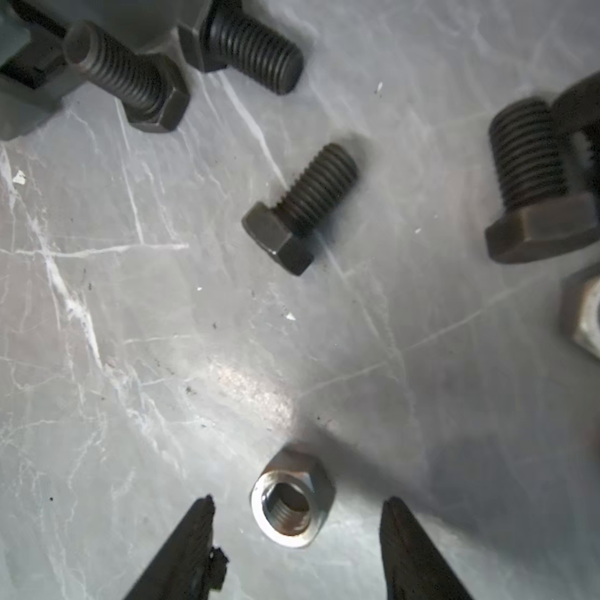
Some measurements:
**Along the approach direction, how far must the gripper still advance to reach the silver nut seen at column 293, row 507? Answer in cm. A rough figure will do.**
2 cm from the fingertips.

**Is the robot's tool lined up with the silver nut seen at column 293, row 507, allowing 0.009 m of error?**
No.

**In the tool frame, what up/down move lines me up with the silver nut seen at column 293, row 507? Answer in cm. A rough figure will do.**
It's 2 cm down.

